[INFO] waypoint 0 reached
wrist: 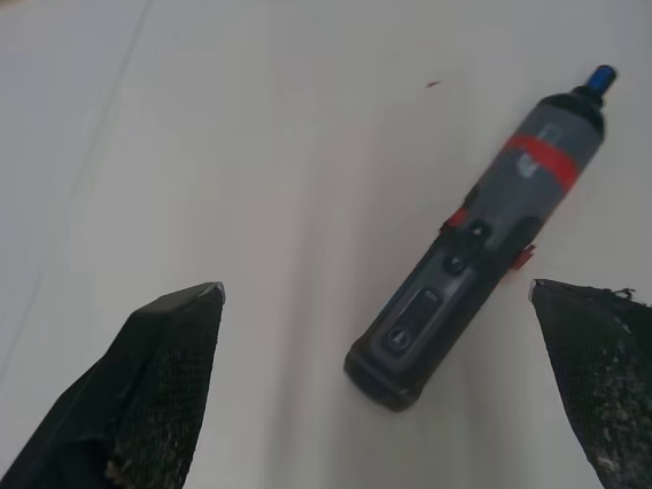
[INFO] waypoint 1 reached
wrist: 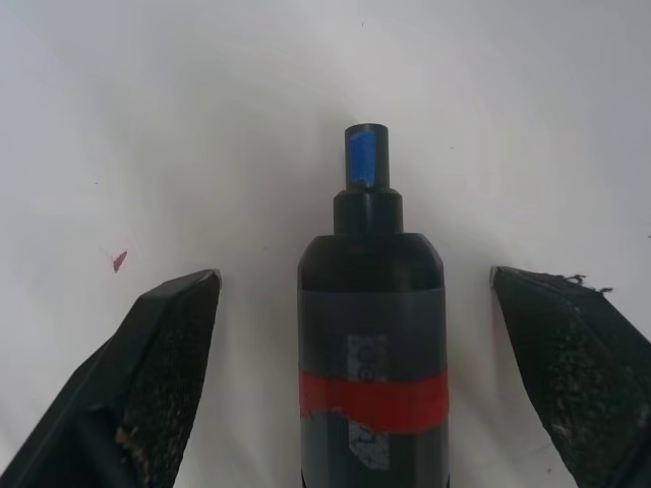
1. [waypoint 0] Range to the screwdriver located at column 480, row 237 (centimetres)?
Roughly 17.2cm from the viewpoint.
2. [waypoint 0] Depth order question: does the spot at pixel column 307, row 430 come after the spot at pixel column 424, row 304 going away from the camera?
yes
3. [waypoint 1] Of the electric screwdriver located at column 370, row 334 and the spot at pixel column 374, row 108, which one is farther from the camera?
My answer is the spot at pixel column 374, row 108.
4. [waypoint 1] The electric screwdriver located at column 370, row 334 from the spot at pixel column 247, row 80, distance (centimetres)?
They're about 7.8cm apart.
